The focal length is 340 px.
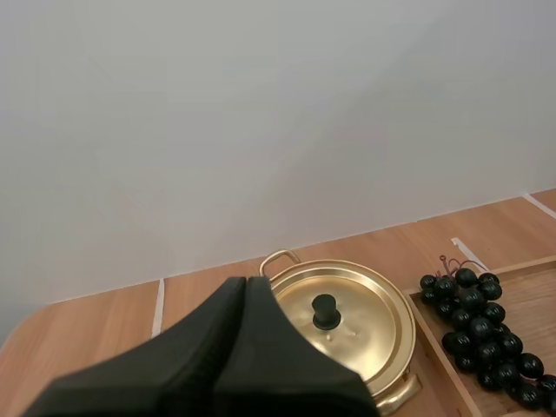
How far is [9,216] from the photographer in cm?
44.6

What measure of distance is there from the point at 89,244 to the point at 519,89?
64.7 centimetres

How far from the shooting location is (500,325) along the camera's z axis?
342mm

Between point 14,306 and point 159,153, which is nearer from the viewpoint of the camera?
point 159,153

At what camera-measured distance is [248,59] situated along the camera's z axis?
1.263ft

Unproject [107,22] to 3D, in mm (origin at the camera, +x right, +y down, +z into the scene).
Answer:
(-178, -184, 341)

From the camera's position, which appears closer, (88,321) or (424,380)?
(424,380)

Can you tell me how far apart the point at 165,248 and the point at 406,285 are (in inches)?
13.87

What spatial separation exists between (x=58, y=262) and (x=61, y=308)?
0.085m

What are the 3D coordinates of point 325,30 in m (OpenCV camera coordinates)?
(0.049, -0.195, 0.381)

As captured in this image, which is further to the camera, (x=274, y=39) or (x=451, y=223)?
(x=451, y=223)

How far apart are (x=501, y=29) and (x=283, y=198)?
0.350 meters

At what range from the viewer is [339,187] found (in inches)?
19.86

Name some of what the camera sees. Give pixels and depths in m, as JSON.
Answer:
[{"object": "lidded pot", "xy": [348, 318], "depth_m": 0.338}]

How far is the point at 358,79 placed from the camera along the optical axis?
42.1 centimetres

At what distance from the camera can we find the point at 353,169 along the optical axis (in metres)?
0.492

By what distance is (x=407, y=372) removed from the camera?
0.291 m

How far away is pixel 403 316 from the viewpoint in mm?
333
